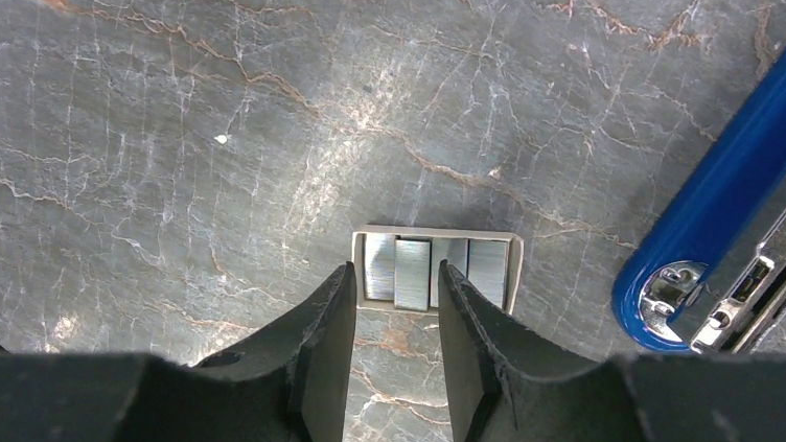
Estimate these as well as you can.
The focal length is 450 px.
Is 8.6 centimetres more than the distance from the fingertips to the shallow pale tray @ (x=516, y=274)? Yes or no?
yes
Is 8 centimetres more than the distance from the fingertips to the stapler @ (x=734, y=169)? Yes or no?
no
